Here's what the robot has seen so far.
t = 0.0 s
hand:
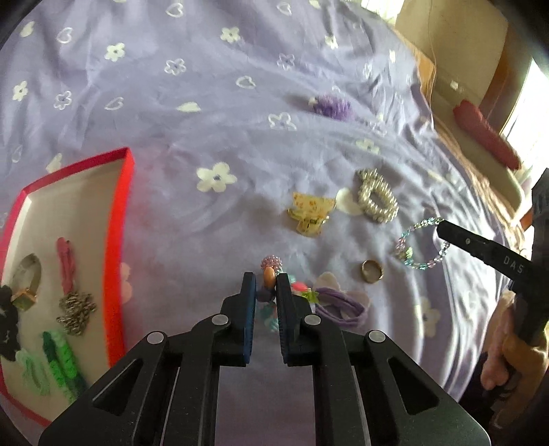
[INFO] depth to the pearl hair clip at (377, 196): 0.236 m
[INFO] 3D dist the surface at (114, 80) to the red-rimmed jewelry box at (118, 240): 0.349 m
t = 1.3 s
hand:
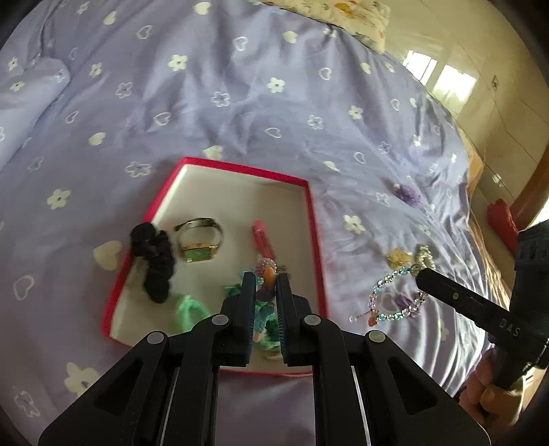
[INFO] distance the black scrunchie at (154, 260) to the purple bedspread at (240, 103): 0.406 m
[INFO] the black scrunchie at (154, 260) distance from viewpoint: 0.189 m
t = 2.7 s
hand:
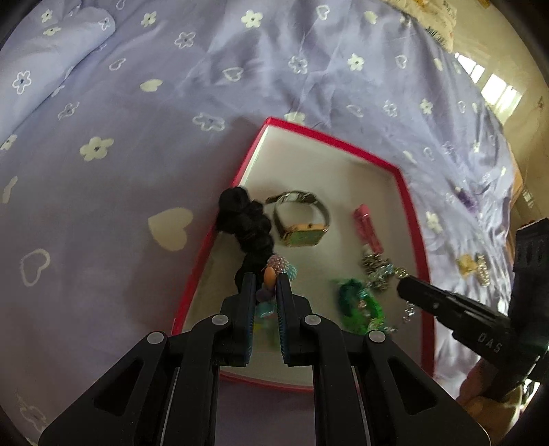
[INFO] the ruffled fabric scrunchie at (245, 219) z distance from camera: 0.149 m
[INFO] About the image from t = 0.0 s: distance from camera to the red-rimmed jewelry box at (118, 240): 0.149 m
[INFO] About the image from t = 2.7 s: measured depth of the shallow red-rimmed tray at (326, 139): 0.269 m
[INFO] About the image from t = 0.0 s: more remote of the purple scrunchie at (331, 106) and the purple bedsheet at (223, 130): the purple scrunchie
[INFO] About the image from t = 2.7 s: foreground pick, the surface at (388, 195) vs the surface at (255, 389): the surface at (255, 389)
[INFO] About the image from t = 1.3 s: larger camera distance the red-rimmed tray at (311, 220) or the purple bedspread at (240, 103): the purple bedspread
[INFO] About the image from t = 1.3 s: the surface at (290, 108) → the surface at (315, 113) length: 0.070 m
